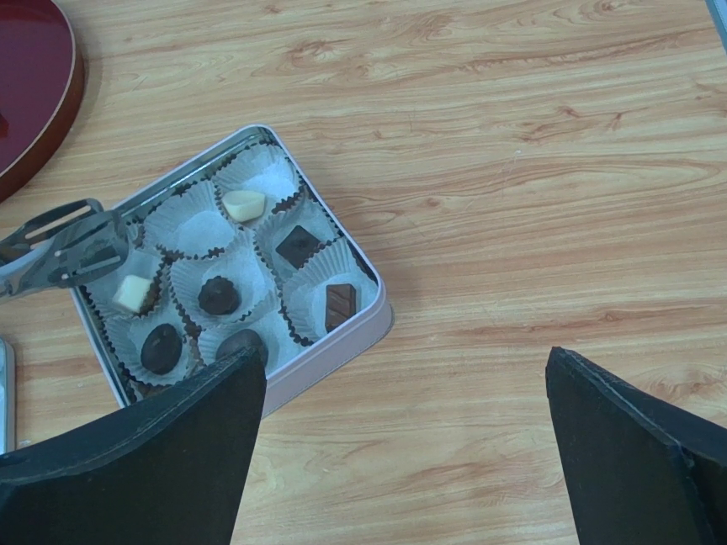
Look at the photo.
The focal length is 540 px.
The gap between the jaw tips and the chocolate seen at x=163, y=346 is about 0.299 metres.
